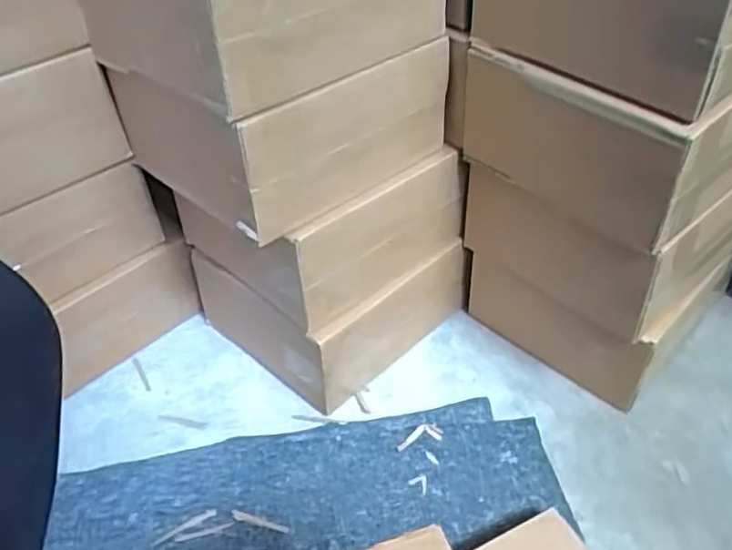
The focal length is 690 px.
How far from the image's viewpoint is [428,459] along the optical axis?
2.377 ft

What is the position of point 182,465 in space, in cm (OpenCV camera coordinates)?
(-19.8, 20.6, 74.0)

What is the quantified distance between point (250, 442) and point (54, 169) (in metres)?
0.350

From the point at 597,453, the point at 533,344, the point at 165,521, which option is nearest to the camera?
the point at 165,521

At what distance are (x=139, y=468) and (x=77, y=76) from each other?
1.336ft

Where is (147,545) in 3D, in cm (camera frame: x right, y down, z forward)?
(-21.3, 26.4, 66.9)

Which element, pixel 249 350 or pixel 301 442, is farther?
pixel 249 350

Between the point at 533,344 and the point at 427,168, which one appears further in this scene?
the point at 533,344

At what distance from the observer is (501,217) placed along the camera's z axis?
761 mm

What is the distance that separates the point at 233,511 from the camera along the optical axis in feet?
2.248

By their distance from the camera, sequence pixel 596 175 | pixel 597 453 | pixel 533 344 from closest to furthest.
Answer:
1. pixel 596 175
2. pixel 597 453
3. pixel 533 344

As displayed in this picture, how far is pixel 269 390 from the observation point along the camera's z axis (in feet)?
2.691

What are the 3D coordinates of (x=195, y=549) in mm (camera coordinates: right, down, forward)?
(-165, 266, 664)

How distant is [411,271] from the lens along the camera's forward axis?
770 millimetres

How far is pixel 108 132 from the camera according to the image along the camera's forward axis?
2.289 feet

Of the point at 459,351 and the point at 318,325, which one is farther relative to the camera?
the point at 459,351

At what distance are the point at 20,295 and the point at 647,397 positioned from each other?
0.683 metres

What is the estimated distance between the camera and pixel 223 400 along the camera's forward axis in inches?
31.78

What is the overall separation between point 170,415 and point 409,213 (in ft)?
1.189

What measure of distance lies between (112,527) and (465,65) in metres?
0.584

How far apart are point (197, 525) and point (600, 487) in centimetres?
42.0

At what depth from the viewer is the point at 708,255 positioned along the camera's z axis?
72.8cm

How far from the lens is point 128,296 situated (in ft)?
2.643
